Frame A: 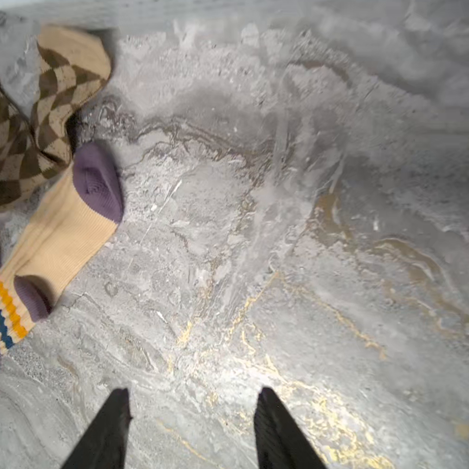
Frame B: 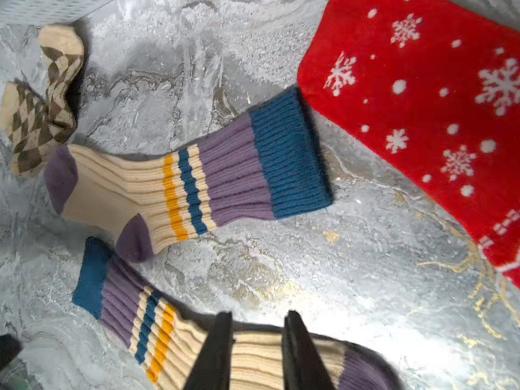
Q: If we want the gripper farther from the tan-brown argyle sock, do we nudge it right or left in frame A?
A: right
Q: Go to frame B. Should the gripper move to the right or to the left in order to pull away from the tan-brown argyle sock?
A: right
